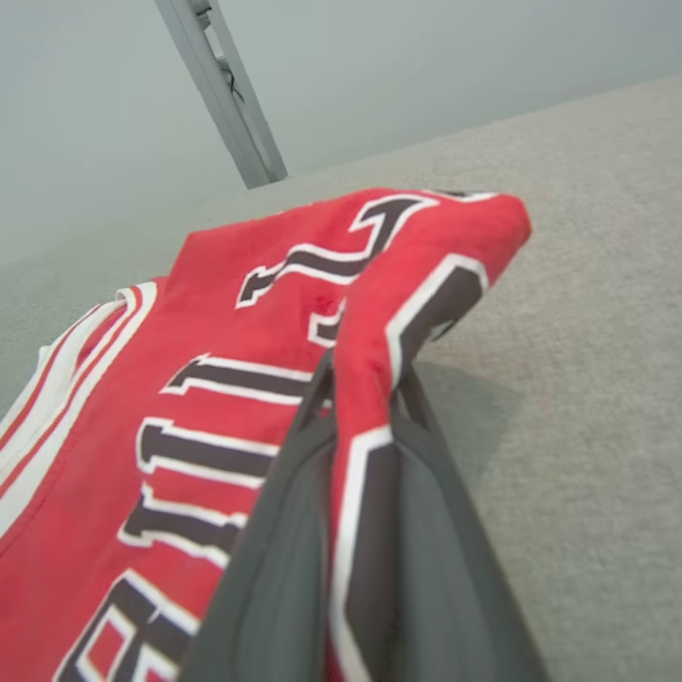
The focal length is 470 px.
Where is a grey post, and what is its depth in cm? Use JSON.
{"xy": [221, 90], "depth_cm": 60.9}
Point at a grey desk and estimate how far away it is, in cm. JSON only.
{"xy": [665, 427], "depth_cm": 14.0}
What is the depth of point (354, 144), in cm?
66.0
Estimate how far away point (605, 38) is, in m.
0.558
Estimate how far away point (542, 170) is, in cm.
26.4
